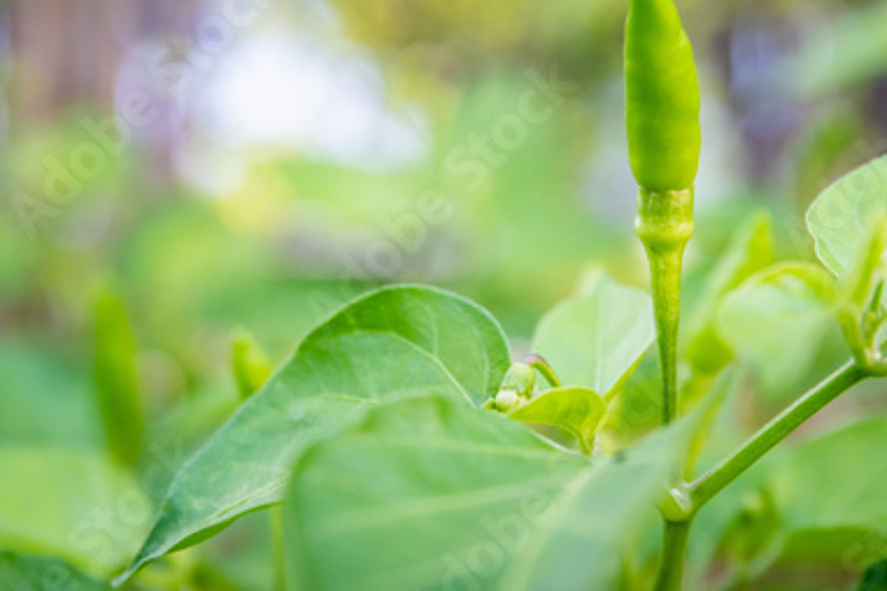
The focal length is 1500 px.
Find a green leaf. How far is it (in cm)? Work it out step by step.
Position in the image: (331, 399)
Edges: (131, 566), (476, 305)
Apparent size = √((476 − 131)² + (566 − 305)²) = 433 px
Real size ≈ 5.4 cm
Depth = focal length × real size / apparent size = 1500 × 5.4 / 433 = 18.7 cm
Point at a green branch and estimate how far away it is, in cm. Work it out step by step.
Position in the image: (774, 433)
Edges: (692, 499), (860, 366)
Apparent size = √((860 − 692)² + (499 − 366)²) = 214 px
Real size ≈ 2.5 cm
Depth = focal length × real size / apparent size = 1500 × 2.5 / 214 = 17.5 cm
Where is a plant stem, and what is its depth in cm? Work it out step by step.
Position in the image: (666, 275)
Edges: (664, 191), (669, 422)
Apparent size = √((669 − 664)² + (422 − 191)²) = 231 px
Real size ≈ 2.9 cm
Depth = focal length × real size / apparent size = 1500 × 2.9 / 231 = 18.8 cm
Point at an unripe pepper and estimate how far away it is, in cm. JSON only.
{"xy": [662, 154], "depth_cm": 18.9}
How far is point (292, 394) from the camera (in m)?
0.186
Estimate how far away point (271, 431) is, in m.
0.183
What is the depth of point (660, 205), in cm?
19.3
